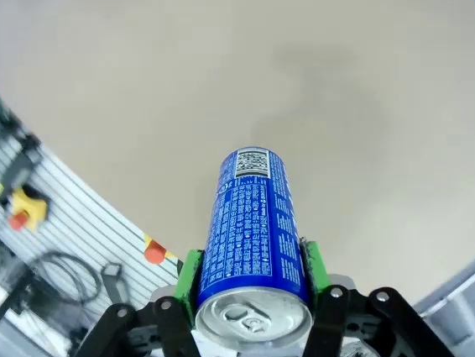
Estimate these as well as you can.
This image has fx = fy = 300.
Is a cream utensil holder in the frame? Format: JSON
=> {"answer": false}
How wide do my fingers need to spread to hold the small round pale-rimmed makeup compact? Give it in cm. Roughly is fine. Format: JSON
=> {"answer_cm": null}
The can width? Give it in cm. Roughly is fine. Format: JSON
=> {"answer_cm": 4}
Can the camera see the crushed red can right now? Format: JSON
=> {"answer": false}
